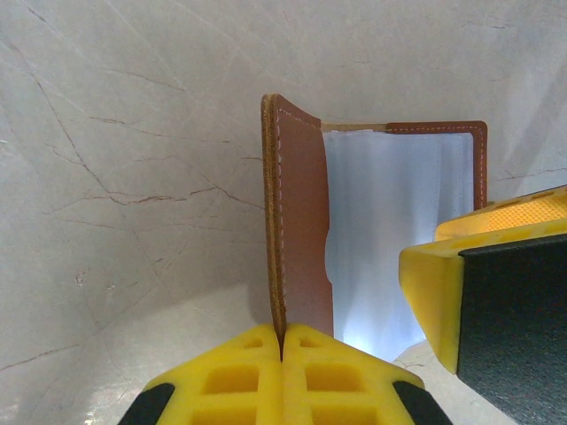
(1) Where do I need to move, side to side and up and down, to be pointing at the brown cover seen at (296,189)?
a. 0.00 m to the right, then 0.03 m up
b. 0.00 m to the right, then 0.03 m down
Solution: a.
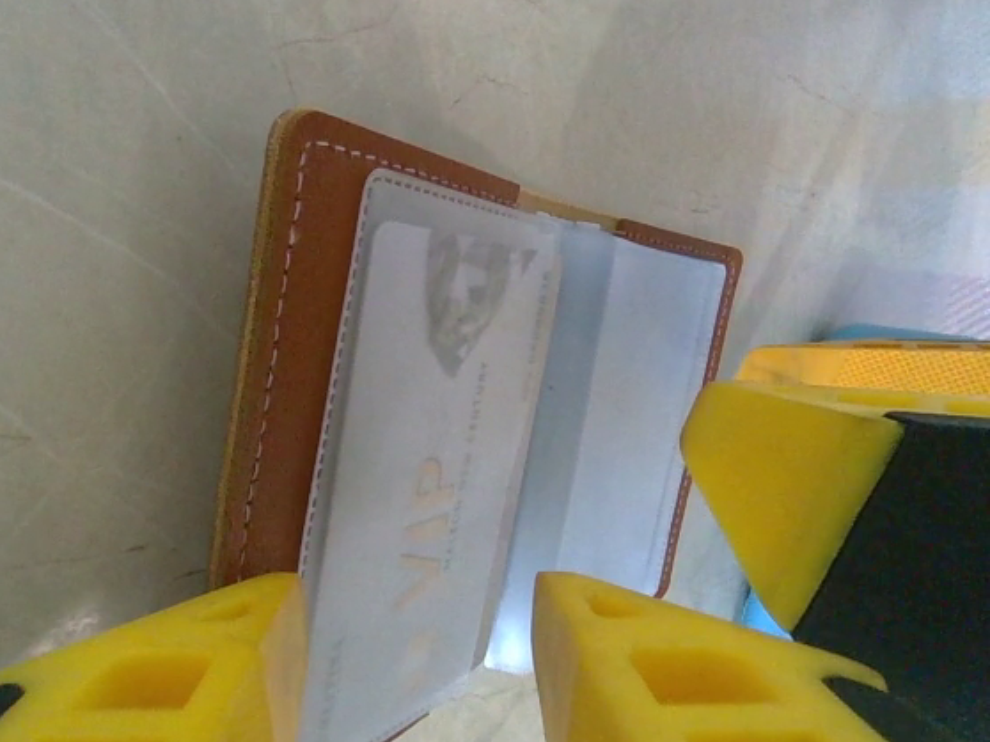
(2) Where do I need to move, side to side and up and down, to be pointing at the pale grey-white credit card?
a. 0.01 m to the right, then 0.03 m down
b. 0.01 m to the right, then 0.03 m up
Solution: b.
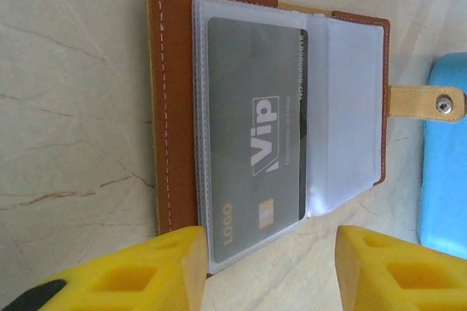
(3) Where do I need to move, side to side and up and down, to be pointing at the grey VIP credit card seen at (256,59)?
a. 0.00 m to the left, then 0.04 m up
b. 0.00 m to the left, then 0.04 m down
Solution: a.
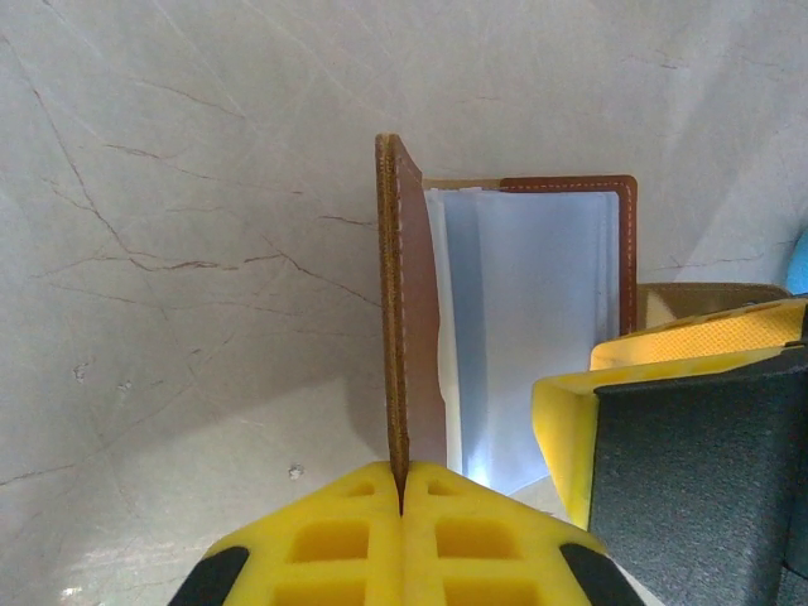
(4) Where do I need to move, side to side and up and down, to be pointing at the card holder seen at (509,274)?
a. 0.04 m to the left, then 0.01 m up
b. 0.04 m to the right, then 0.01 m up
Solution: b.
